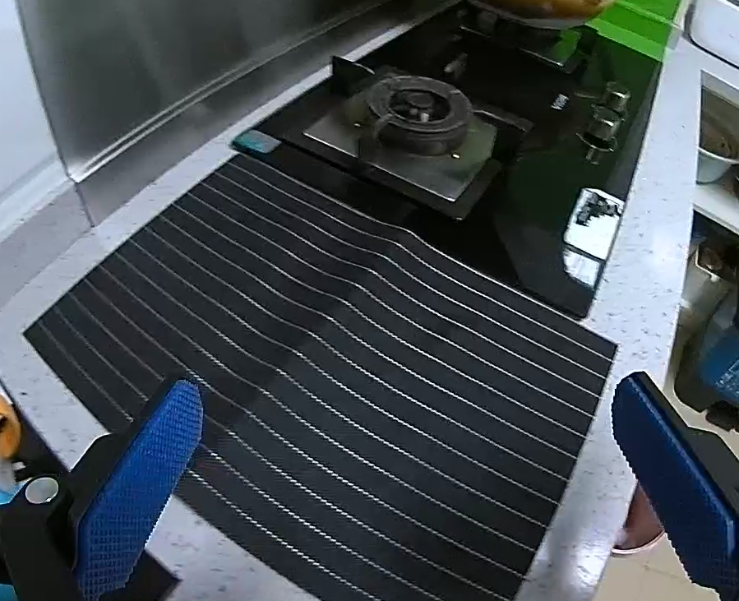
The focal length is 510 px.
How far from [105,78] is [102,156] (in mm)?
77

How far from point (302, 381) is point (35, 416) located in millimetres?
223

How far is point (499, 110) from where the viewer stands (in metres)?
0.61

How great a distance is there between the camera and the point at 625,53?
0.79 metres

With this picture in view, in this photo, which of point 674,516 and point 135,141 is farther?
point 135,141

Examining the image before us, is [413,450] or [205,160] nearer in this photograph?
[413,450]

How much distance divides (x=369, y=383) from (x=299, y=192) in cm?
22.0

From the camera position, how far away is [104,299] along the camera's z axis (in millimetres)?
405

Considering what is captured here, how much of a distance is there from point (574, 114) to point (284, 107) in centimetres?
39.1

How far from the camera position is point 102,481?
75mm

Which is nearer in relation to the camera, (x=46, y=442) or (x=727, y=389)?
(x=46, y=442)

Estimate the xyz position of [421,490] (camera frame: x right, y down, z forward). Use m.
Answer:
(0.034, 0.132, 0.332)

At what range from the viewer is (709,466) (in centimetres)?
7.0

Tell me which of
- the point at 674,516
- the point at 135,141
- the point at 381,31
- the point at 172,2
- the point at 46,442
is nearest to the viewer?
the point at 674,516

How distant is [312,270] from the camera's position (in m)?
0.44

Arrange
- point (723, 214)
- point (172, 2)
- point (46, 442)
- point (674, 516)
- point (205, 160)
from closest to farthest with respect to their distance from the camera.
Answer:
1. point (674, 516)
2. point (46, 442)
3. point (172, 2)
4. point (205, 160)
5. point (723, 214)

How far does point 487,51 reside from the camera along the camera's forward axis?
716 millimetres

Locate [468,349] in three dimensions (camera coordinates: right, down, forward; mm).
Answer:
(79, 40, 402)

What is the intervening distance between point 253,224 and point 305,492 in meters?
0.26

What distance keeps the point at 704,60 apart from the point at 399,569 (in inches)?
45.66

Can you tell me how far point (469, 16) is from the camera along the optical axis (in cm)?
79.6

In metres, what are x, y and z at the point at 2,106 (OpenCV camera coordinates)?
(-0.303, -0.144, 0.308)

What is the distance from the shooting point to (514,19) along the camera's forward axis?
0.66m
